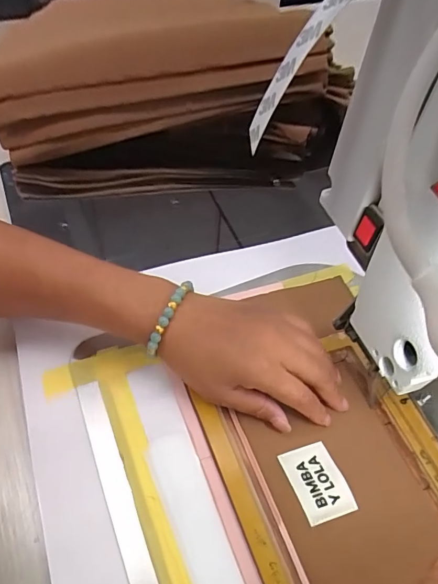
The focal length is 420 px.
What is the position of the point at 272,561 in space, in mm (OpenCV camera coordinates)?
(37, 183, 248)

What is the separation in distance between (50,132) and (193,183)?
18.4cm

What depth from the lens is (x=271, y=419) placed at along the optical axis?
1.017 ft

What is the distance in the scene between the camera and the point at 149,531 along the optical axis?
0.853ft

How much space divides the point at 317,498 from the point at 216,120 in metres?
0.438

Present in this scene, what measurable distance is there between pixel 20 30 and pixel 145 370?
60.1 cm

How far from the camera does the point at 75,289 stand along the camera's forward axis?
0.308 metres

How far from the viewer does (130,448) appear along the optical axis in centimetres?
30.2

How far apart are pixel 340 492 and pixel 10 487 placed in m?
0.252

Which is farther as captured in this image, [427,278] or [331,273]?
[331,273]

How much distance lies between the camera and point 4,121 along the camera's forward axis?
0.491 metres

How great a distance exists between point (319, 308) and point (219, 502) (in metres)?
0.208

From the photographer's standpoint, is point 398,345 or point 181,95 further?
point 181,95

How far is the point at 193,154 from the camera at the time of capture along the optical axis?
1.862ft

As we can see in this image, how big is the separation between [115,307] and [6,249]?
9.3cm

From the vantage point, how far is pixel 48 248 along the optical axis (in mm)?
330

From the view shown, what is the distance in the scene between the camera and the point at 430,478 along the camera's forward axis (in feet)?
0.989

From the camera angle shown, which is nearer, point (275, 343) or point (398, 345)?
point (398, 345)

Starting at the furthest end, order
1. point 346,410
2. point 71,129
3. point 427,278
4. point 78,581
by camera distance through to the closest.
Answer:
point 71,129 → point 346,410 → point 78,581 → point 427,278

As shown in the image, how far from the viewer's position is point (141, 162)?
21.76 inches

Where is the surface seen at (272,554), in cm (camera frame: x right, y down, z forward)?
(3.7, 18.0, 25.1)

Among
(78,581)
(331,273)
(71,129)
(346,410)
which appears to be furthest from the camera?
(71,129)

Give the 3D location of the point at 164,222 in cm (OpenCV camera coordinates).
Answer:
(-8.3, -8.6, 66.4)
